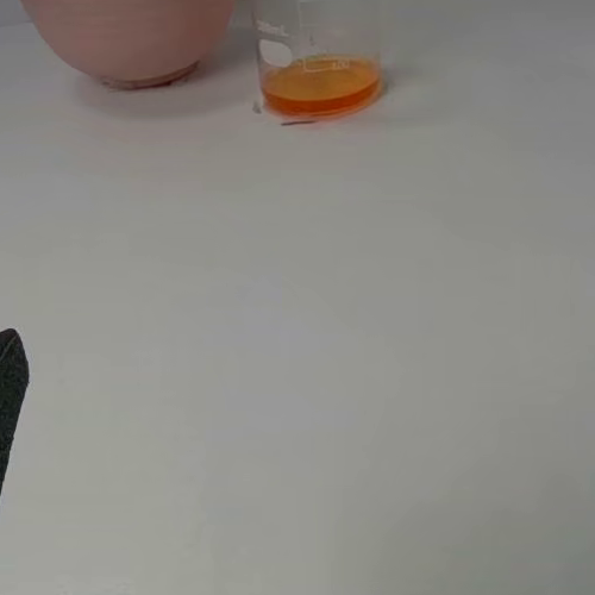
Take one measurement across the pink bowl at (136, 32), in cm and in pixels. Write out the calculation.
Actual size ≈ 12.2 cm
Opposite edges: (33, 20), (229, 20)
Size in the image = 229 − 33 = 196 px
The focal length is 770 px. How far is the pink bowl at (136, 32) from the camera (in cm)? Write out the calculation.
Depth = focal length × actual size / size in the image = 770 × 12.2 / 196 = 47.9 cm
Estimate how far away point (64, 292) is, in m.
0.36
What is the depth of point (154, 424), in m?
0.29
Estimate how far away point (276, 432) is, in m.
0.28
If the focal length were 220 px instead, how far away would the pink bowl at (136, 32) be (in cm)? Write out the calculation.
Depth = focal length × actual size / size in the image = 220 × 12.2 / 196 = 13.7 cm
